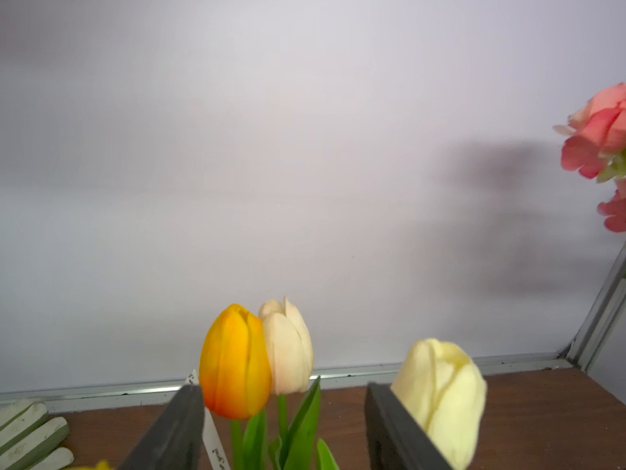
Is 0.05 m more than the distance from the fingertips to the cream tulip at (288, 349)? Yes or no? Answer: no
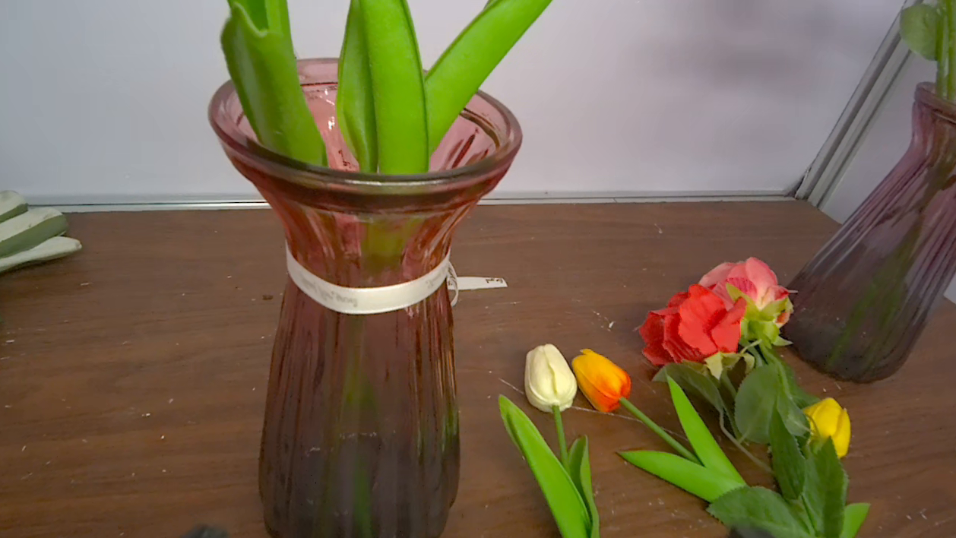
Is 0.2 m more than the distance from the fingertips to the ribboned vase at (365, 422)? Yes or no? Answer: yes
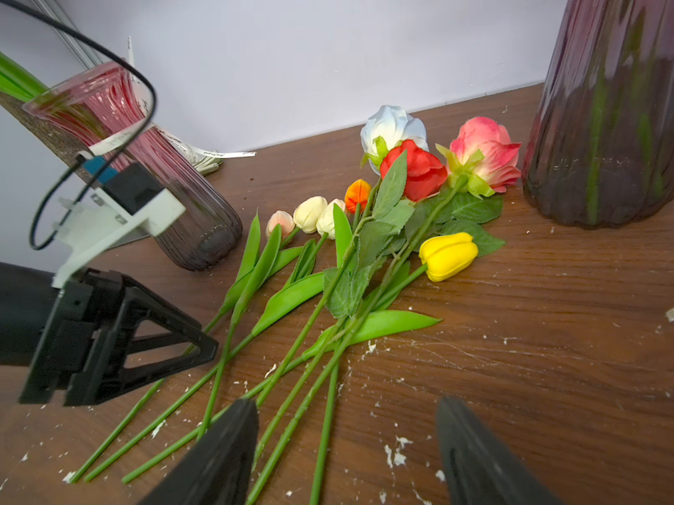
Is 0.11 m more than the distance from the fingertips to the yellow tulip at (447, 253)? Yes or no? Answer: no
